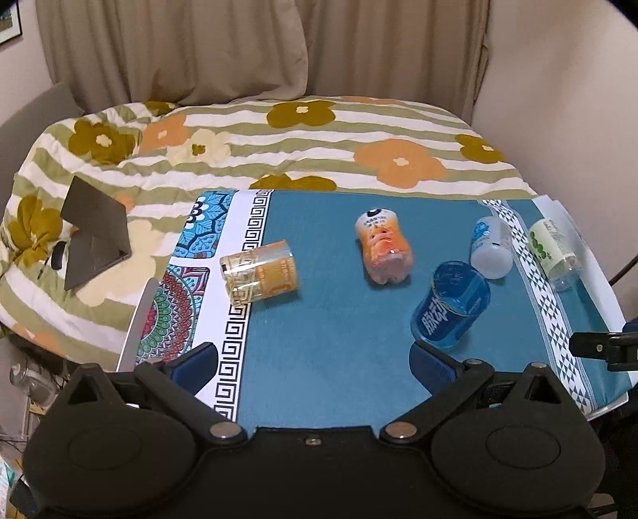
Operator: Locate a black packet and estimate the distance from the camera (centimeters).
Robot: I don't see a black packet.
Operator: Tell me the distance from the viewpoint to the dark tablet stand. Use centimeters.
Robot: 54.7 cm
Operator: How far from the camera would you say pixel (453, 315) is in centimeters?
Robot: 25.1 cm
Operator: How far does the flowered striped blanket located at (278, 139) lie from the point of view of this shot in centimeters?
Robot: 93.4 cm
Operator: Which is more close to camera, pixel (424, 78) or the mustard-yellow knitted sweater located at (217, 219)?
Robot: I can't tell, because I don't see any mustard-yellow knitted sweater.
Operator: Where in the image do you see the teal cloth, and how far from the camera (in centimeters)?
Robot: (339, 319), 33.8 cm
